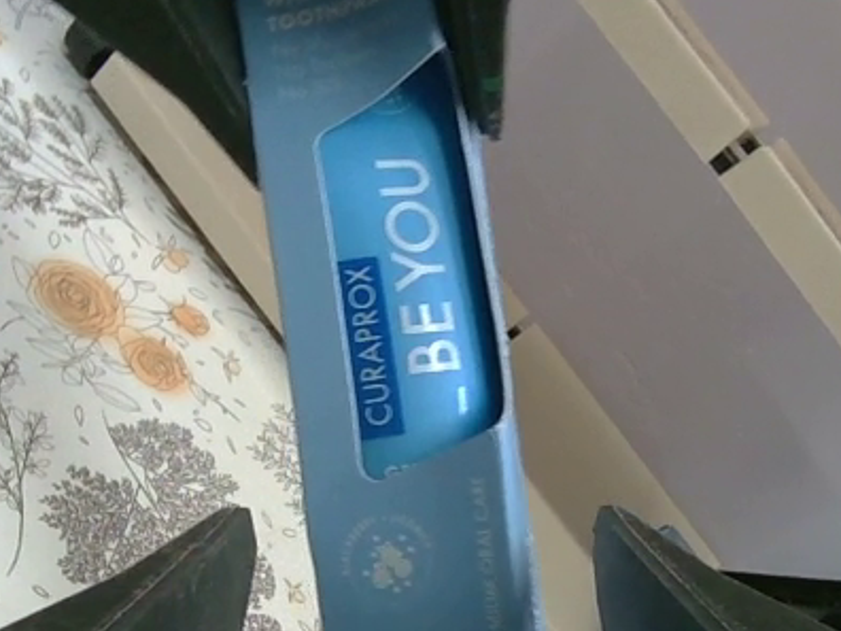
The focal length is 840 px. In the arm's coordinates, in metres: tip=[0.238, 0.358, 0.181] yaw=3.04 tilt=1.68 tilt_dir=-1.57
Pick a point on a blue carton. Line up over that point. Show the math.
Blue carton: pixel (368, 145)
Spot straight below the gripper: (419, 526)
Gap right in the picture ≈ -0.041 m
Gap up in the picture ≈ 0.042 m
Picture right, in the arm's axes = (cos(yaw), sin(yaw)) = (cos(3.04), sin(3.04)) = (-0.995, 0.101)
Picture up, in the arm's axes = (-sin(yaw), cos(yaw)) = (-0.101, -0.995)
Move = gap right × picture right + gap up × picture up = -0.041 × (-0.995, 0.101) + 0.042 × (-0.101, -0.995) = (0.037, -0.046) m
Goal = tip + move = (0.238, 0.358) + (0.037, -0.046) = (0.275, 0.312) m
Distance to move = √(0.037² + (-0.046)²) = 0.059 m
Lined up to begin with (within 0.02 m)? 0.059 ≥ 0.02, so no
